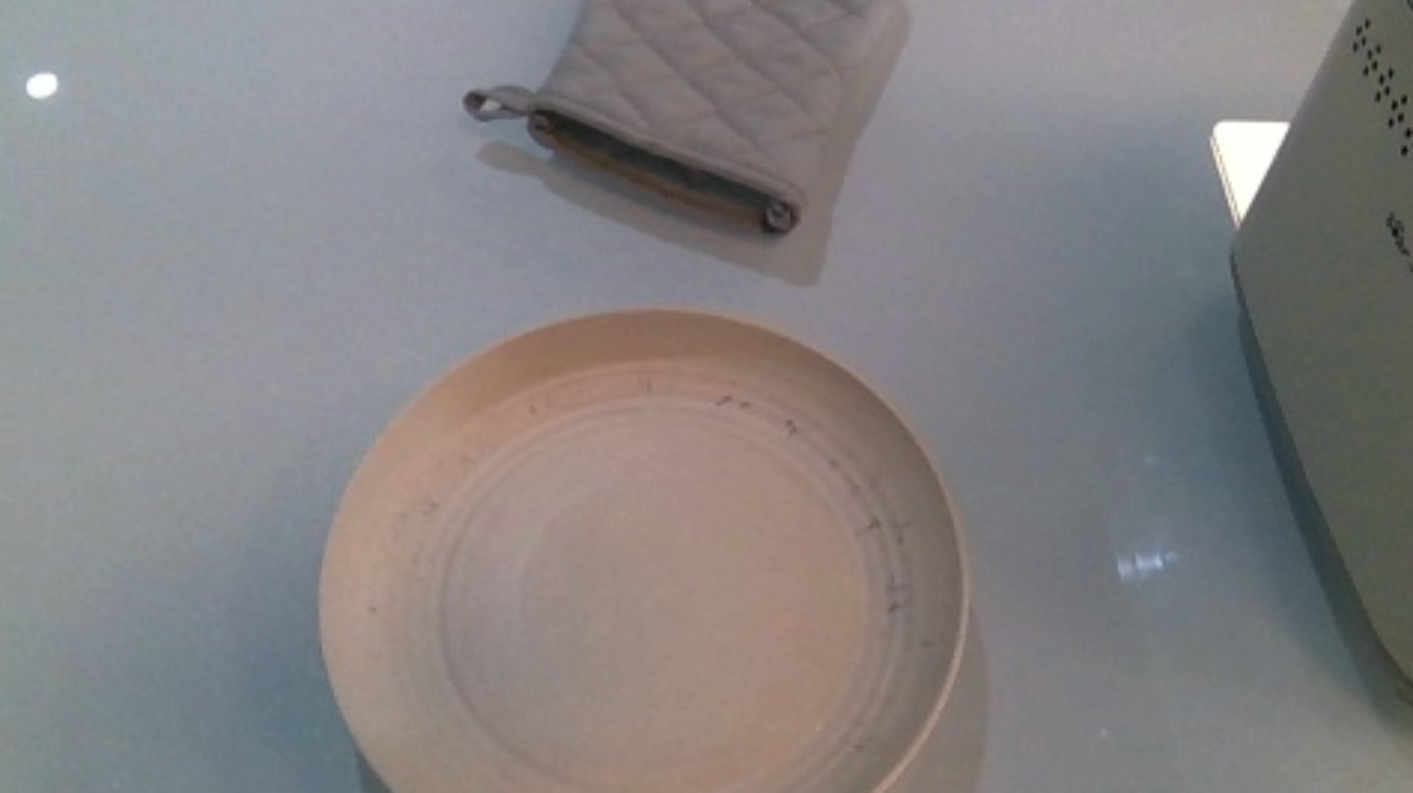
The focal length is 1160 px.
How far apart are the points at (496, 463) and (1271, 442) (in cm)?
31.9
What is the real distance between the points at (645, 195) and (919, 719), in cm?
29.8
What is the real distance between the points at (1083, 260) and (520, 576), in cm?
31.4
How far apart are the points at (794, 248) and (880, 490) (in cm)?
15.4
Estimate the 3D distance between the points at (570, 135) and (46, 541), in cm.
29.5
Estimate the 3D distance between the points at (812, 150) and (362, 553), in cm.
28.2
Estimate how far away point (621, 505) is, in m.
0.46
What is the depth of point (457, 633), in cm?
42.4
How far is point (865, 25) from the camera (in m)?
0.62
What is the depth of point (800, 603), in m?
0.43
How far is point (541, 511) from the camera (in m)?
0.45
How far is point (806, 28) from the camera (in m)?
0.62
